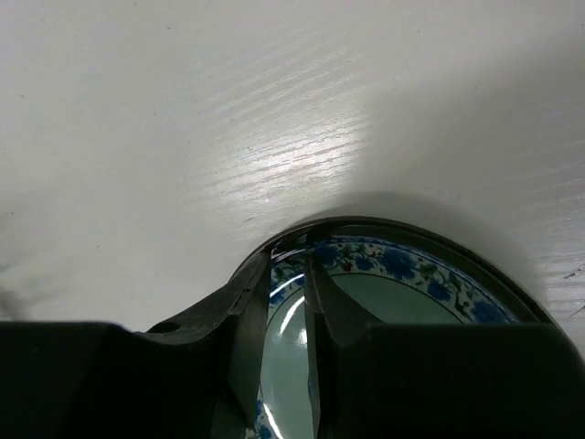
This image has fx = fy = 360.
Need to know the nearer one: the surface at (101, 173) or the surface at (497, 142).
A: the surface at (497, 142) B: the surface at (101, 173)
A

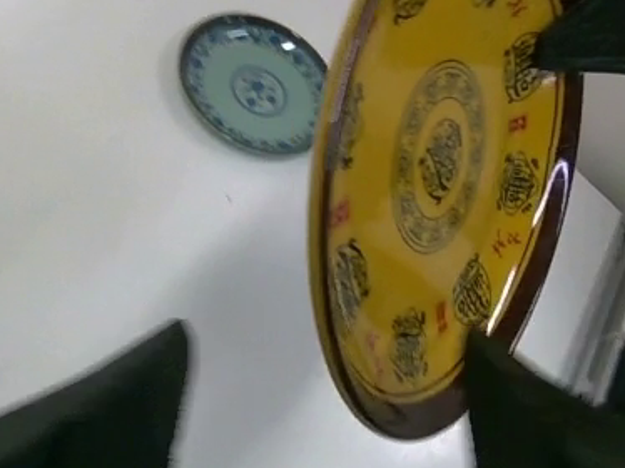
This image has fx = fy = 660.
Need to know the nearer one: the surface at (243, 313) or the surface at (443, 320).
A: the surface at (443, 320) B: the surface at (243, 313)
A

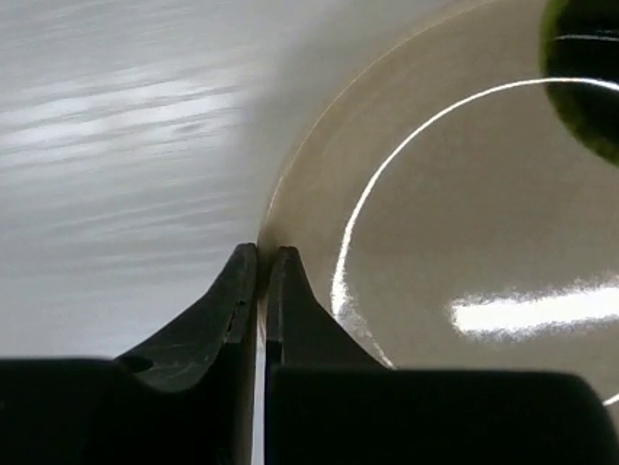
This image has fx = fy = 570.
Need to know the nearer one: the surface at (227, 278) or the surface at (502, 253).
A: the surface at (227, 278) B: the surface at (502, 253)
A

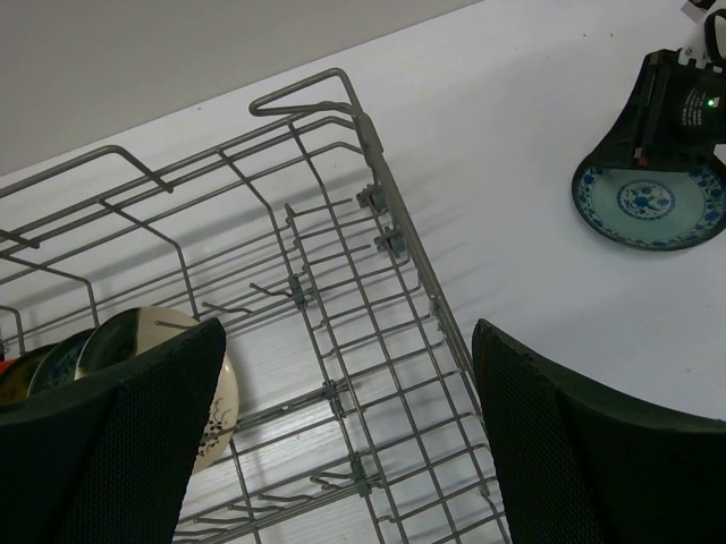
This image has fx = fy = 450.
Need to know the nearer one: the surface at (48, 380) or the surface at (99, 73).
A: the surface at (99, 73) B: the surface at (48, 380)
B

